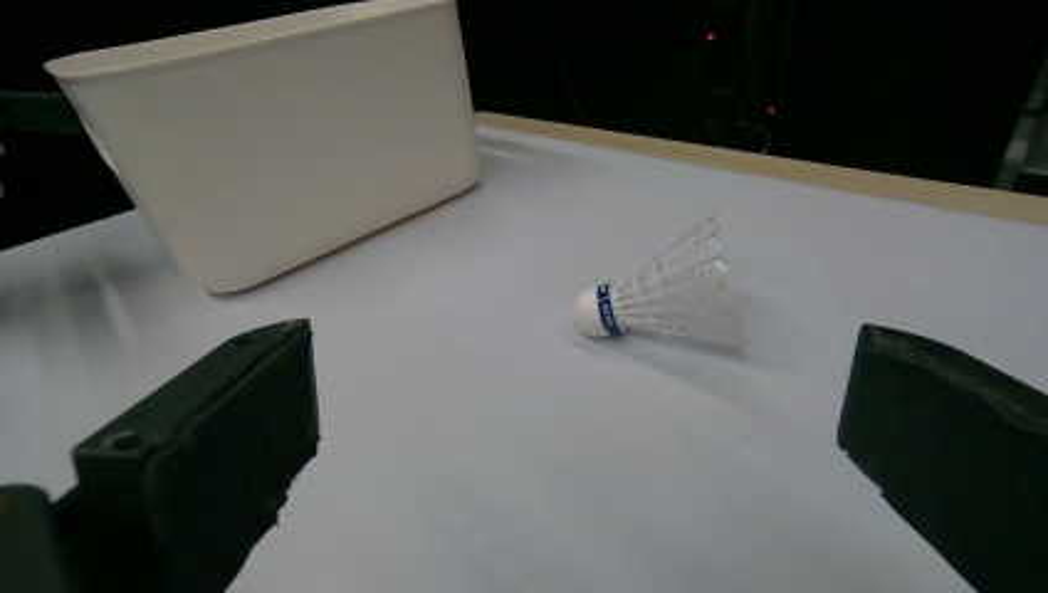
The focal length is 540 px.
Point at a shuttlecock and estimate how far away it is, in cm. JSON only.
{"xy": [653, 297], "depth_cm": 24.4}
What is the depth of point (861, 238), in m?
0.31
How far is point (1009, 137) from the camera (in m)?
1.17
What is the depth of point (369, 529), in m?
0.20
